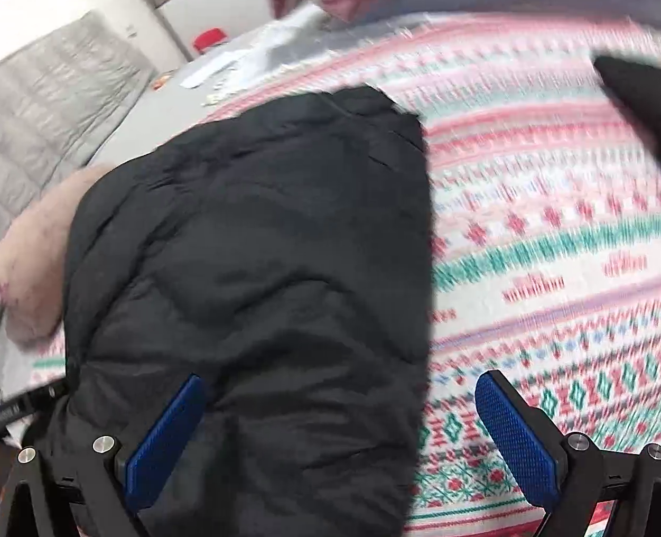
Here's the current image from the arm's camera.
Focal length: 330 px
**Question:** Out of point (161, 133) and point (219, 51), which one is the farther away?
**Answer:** Farther: point (219, 51)

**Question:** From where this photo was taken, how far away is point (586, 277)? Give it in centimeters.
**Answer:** It's roughly 15.1 cm from the lens.

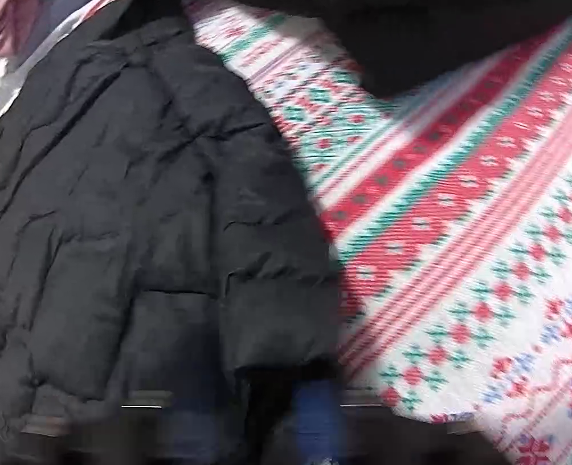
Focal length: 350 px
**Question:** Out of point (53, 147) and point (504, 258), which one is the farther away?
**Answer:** Farther: point (53, 147)

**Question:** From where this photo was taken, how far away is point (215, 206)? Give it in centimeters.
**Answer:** It's roughly 14.9 cm from the lens.

